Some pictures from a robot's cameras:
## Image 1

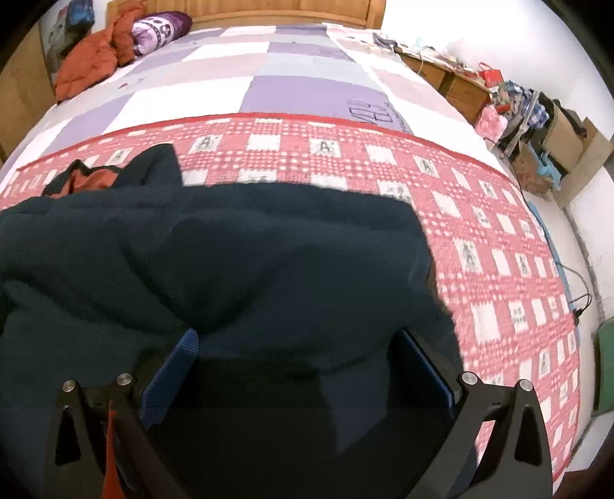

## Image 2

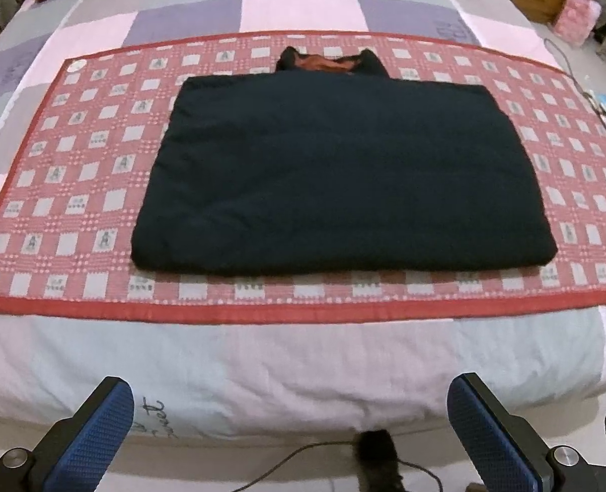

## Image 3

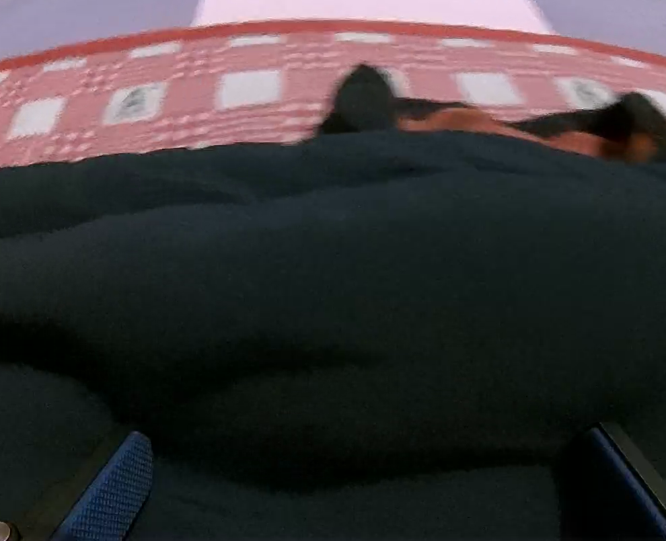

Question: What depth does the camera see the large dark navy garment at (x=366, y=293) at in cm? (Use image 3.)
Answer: 9.7 centimetres

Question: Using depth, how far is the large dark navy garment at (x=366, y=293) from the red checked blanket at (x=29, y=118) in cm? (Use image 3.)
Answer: 30.1 centimetres

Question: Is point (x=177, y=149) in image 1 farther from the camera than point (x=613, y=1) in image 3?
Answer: no

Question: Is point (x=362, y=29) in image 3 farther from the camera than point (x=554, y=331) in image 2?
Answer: no

